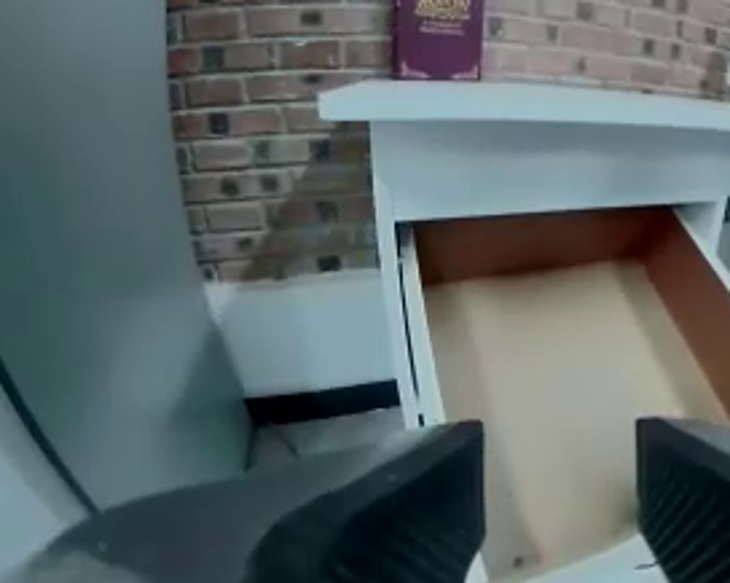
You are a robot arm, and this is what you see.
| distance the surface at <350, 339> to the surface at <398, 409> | 8.7 inches |
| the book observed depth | 24.0 inches |
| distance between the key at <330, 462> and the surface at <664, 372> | Not in this picture |
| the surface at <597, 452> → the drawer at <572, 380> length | 2.8 inches |
